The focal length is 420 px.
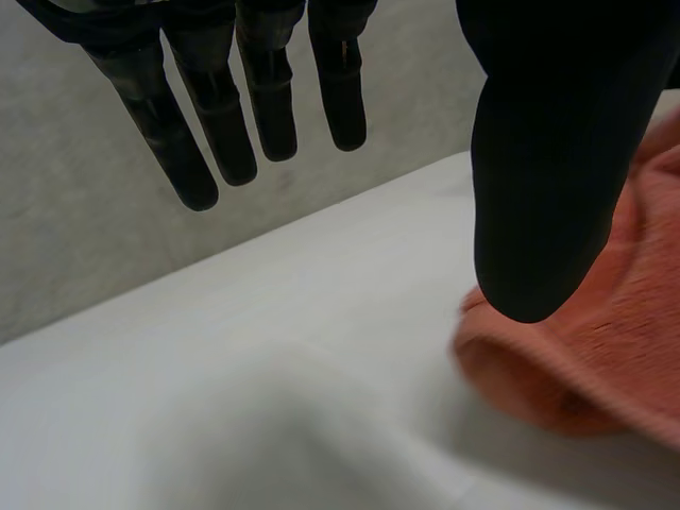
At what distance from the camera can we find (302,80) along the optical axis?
0.704 meters

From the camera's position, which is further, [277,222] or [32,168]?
[277,222]

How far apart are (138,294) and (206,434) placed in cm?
34.9

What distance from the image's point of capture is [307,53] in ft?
2.299

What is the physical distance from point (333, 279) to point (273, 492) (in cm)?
23.8

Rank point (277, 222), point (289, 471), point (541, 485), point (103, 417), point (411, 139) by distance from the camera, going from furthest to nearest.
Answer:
point (411, 139) > point (277, 222) > point (103, 417) > point (289, 471) > point (541, 485)

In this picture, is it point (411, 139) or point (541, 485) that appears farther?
point (411, 139)

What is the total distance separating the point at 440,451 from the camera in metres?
0.226

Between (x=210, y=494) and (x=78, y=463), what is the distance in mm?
115

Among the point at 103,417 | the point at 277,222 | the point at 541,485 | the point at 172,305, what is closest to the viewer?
the point at 541,485

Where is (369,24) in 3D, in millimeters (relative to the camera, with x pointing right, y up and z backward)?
(52, 434, -770)

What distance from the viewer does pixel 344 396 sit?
28.1cm

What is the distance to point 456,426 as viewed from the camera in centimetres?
23.7

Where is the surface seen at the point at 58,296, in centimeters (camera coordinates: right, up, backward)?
(-36.7, -5.0, -53.8)

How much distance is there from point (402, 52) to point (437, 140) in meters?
0.196

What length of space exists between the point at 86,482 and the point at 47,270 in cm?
36.1

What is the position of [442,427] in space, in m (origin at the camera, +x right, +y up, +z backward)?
(0.058, -0.097, -0.238)

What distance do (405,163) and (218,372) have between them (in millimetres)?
639

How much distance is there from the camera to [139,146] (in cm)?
57.3

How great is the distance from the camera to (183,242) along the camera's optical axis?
2.043ft

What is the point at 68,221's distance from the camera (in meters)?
0.535

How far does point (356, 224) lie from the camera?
589 millimetres

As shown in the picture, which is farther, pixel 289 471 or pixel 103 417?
pixel 103 417
